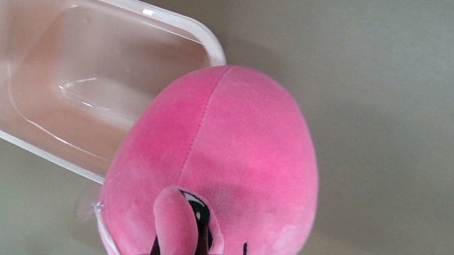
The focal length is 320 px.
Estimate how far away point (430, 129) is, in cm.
43.5
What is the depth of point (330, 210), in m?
0.504
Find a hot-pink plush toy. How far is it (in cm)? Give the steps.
Position in the image: (222, 136)
Endpoints: (103, 242), (307, 129)
Size in the image = sqrt((307 - 103)**2 + (242 - 129)**2) = 233 px
Physical size ~ 14.6 cm
Depth = focal length * physical size / size in the image = 320 * 14.6 / 233 = 20.1 cm
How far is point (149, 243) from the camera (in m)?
0.164
